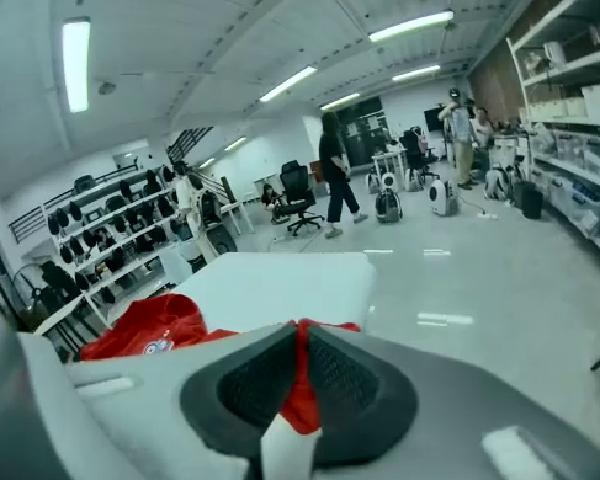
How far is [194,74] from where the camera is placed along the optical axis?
5.900 feet

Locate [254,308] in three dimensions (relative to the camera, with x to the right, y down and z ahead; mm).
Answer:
(-98, 147, 383)

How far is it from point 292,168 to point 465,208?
264.3 centimetres

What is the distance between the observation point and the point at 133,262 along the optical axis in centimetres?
233.6

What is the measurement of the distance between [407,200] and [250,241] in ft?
9.519

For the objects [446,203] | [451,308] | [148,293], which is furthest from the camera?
[148,293]

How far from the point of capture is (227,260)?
27.07 inches

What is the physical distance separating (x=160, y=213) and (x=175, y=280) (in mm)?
1188

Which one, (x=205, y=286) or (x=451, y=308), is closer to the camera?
(x=205, y=286)

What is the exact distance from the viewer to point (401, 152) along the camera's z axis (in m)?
3.193

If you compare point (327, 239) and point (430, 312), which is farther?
point (327, 239)

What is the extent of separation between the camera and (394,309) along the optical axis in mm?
1177

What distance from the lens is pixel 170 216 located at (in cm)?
263.1

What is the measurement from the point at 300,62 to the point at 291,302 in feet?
13.343

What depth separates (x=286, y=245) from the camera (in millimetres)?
2805

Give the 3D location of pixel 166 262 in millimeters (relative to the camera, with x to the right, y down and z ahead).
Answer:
(-1738, 306, 2134)

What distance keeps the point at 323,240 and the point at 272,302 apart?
2220 mm

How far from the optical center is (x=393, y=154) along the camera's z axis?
3204 millimetres

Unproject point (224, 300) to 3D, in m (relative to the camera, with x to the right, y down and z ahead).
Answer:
(-0.191, 0.156, 0.445)

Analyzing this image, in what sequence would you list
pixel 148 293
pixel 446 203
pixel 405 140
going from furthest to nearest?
pixel 405 140
pixel 148 293
pixel 446 203

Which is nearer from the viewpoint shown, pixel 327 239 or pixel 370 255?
pixel 370 255

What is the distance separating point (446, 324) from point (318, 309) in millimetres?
1116

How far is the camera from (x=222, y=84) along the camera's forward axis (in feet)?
8.324
